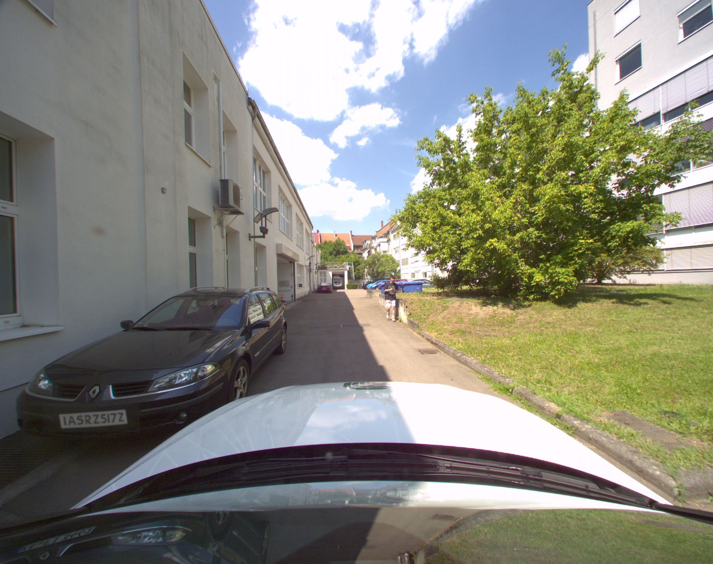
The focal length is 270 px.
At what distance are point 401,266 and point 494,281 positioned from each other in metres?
49.4

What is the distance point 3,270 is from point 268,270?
33.7ft

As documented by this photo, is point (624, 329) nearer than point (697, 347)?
No

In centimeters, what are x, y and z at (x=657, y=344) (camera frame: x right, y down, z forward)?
(529, 113, 477)

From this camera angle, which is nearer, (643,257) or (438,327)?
(438,327)

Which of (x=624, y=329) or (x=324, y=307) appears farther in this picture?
(x=324, y=307)

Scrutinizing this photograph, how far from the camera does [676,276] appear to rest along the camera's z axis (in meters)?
14.7

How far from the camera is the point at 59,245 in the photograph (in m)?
3.30

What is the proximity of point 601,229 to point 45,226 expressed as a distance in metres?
11.9

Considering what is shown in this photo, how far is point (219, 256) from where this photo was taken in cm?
766

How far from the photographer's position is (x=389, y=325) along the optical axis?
9431 mm

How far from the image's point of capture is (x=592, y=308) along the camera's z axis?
7201 mm

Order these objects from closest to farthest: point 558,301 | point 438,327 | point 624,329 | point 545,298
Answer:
point 624,329, point 438,327, point 558,301, point 545,298

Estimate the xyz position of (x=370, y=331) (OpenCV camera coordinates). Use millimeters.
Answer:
(296, 1614, 8548)

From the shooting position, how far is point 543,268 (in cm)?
859

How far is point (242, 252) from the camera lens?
9.52m

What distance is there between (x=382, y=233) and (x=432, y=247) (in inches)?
2688

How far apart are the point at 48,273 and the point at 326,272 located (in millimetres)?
48467

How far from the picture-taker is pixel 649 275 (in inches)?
537

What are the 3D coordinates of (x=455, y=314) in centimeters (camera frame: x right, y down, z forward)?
(289, 104, 824)

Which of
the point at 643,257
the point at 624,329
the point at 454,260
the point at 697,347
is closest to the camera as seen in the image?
the point at 697,347

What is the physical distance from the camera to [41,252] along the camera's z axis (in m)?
3.27

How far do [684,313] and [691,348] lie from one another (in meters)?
2.82
